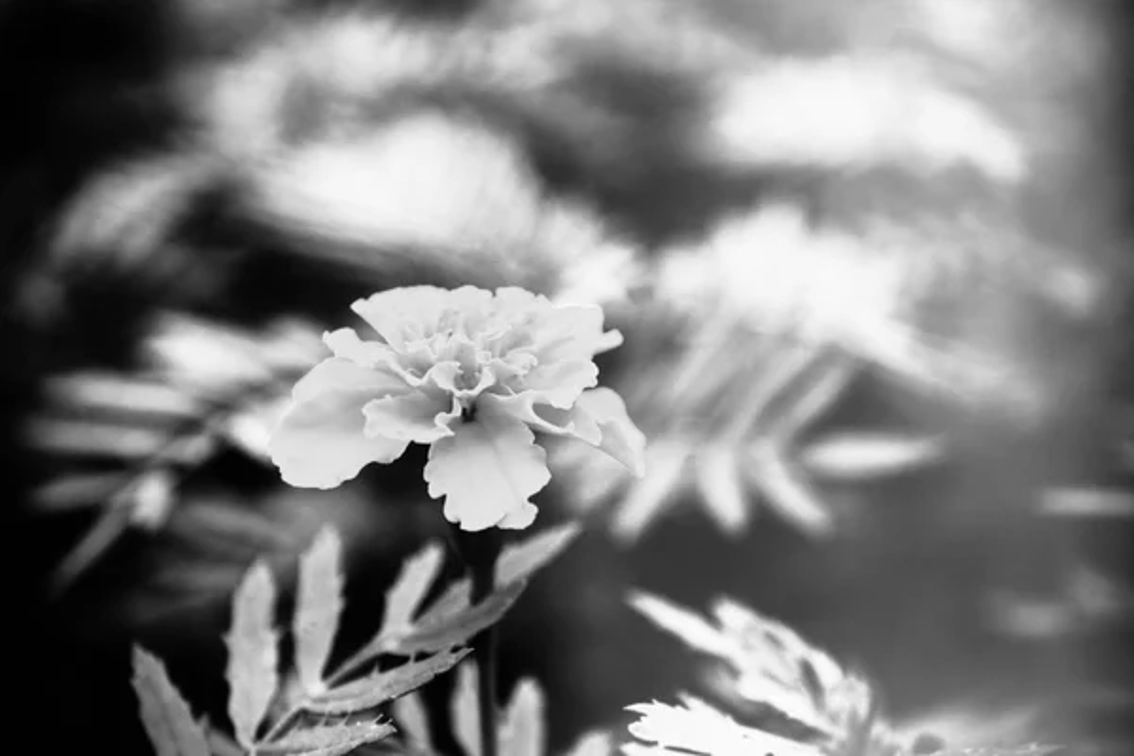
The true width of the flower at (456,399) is 0.04 metres.
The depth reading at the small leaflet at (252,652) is 0.22 metres.
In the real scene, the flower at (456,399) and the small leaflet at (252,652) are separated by 0.05 metres, point to point.
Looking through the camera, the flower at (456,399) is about 0.20 metres away.
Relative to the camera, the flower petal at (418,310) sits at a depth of 0.21 metres.
